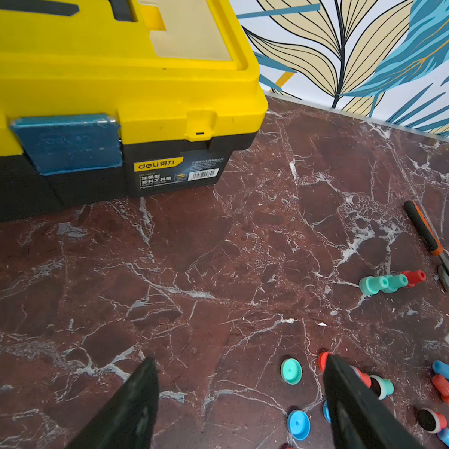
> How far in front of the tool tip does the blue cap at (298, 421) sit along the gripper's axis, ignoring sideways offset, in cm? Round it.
11
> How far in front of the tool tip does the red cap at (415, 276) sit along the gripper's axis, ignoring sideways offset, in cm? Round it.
27
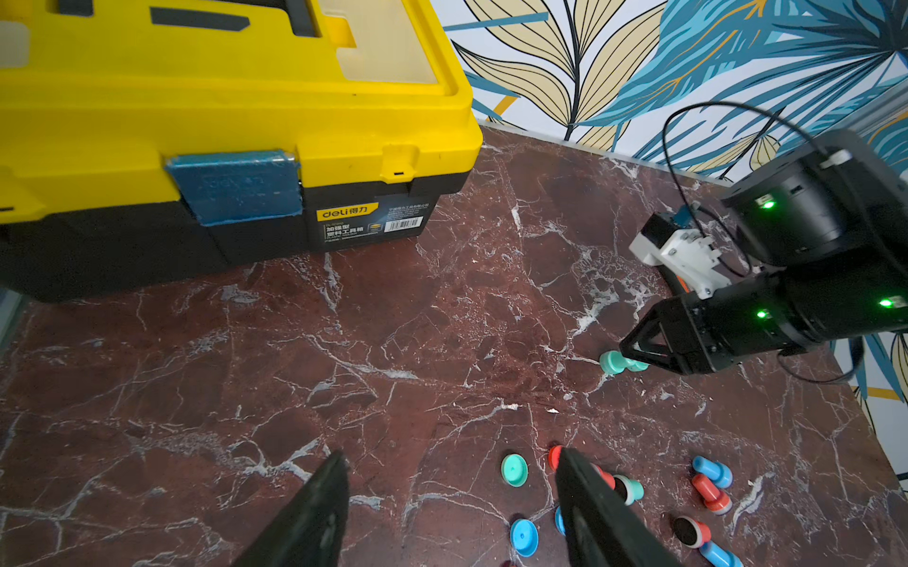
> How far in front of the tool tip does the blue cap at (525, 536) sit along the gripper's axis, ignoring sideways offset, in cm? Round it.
10
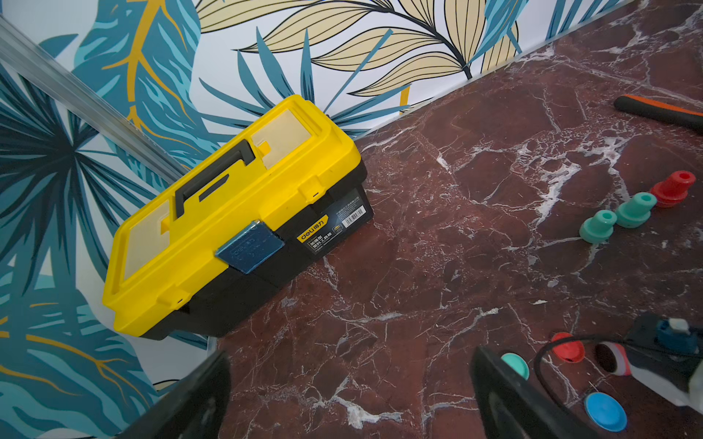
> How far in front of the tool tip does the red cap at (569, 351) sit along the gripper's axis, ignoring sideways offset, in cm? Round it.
11
